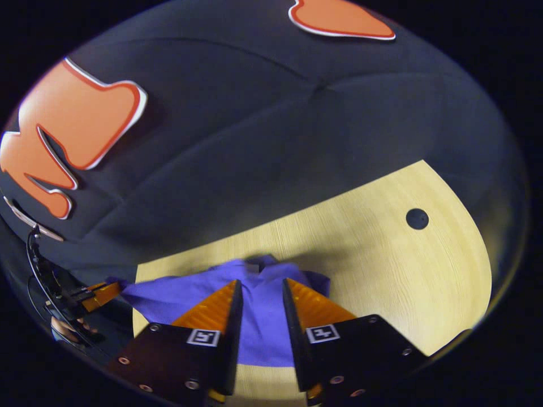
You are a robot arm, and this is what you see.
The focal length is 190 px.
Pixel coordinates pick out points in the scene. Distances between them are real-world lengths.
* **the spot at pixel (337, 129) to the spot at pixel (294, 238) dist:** 10.9 inches
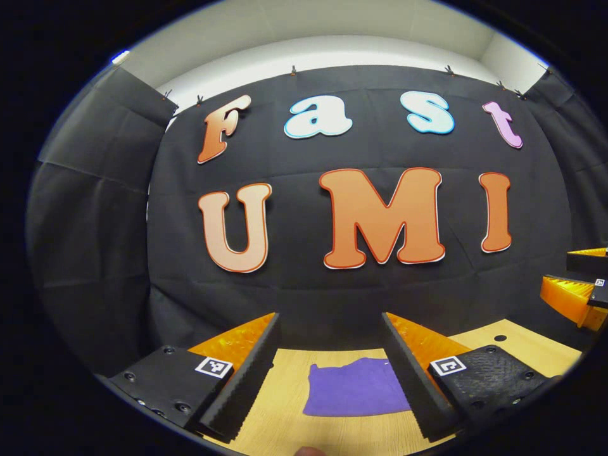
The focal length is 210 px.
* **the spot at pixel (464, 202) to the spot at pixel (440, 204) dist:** 3.8 inches
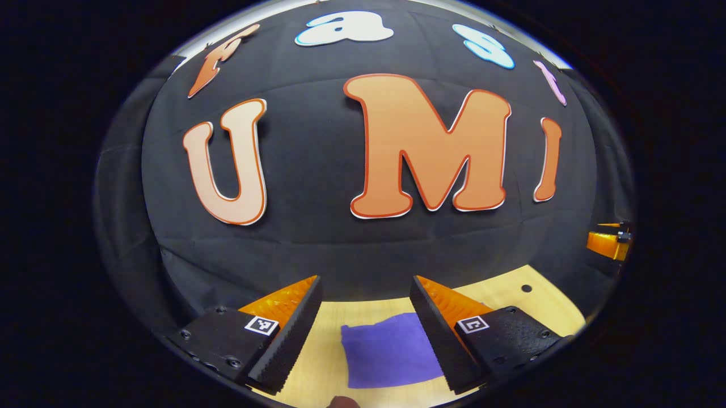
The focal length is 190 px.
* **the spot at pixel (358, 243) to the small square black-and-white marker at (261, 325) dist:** 13.8 inches
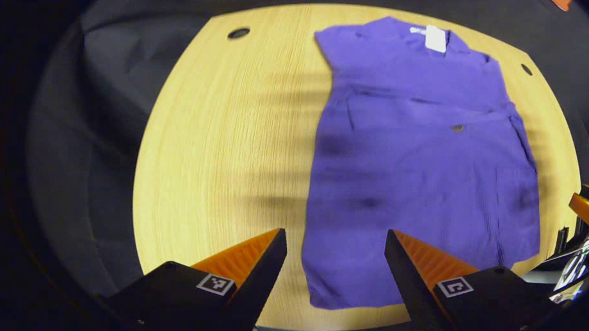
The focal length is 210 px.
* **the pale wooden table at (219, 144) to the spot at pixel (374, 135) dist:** 9.1 inches
